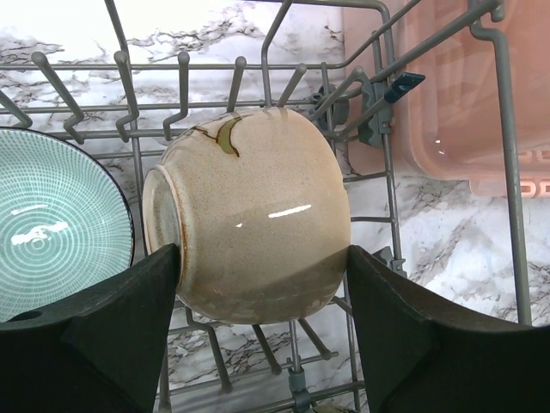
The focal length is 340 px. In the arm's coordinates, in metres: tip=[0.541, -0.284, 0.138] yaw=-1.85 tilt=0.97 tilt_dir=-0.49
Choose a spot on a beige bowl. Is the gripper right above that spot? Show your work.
Beige bowl: pixel (245, 191)
Spot straight below the gripper: (262, 253)
Error right in the image ~ -0.012 m
Error up in the image ~ 0.025 m
Image right, in the arm's axes = (cos(yaw), sin(yaw)) = (cos(-1.85), sin(-1.85)) = (-0.276, -0.961)
Image up, in the arm's axes = (-sin(yaw), cos(yaw)) = (0.961, -0.276)
Move = error right * image right + error up * image up = -0.012 * (-0.276, -0.961) + 0.025 * (0.961, -0.276) = (0.027, 0.005) m
New position = tip + move = (0.541, -0.284) + (0.027, 0.005) = (0.568, -0.279) m
Length of the move = sqrt(0.027**2 + 0.005**2) = 0.027 m
Lined up (within 0.02 m)? 0.027 >= 0.02, so no
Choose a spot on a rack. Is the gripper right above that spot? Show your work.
Rack: pixel (327, 112)
Spot straight below the gripper: (262, 253)
Error right in the image ~ 0.065 m
Error up in the image ~ 0.095 m
Image right, in the arm's axes = (cos(yaw), sin(yaw)) = (cos(-1.85), sin(-1.85)) = (-0.276, -0.961)
Image up, in the arm's axes = (-sin(yaw), cos(yaw)) = (0.961, -0.276)
Move = error right * image right + error up * image up = 0.065 * (-0.276, -0.961) + 0.095 * (0.961, -0.276) = (0.073, -0.089) m
New position = tip + move = (0.541, -0.284) + (0.073, -0.089) = (0.614, -0.373) m
Length of the move = sqrt(0.073**2 + (-0.089)**2) = 0.115 m
Lined up (within 0.02 m)? 0.115 >= 0.02, so no
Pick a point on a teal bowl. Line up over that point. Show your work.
Teal bowl: pixel (67, 224)
Spot straight below the gripper: (262, 253)
Error right in the image ~ -0.096 m
Error up in the image ~ 0.013 m
Image right, in the arm's axes = (cos(yaw), sin(yaw)) = (cos(-1.85), sin(-1.85)) = (-0.276, -0.961)
Image up, in the arm's axes = (-sin(yaw), cos(yaw)) = (0.961, -0.276)
Move = error right * image right + error up * image up = -0.096 * (-0.276, -0.961) + 0.013 * (0.961, -0.276) = (0.039, 0.089) m
New position = tip + move = (0.541, -0.284) + (0.039, 0.089) = (0.580, -0.195) m
Length of the move = sqrt(0.039**2 + 0.089**2) = 0.097 m
Lined up before the move (within 0.02 m)? 0.097 >= 0.02, so no
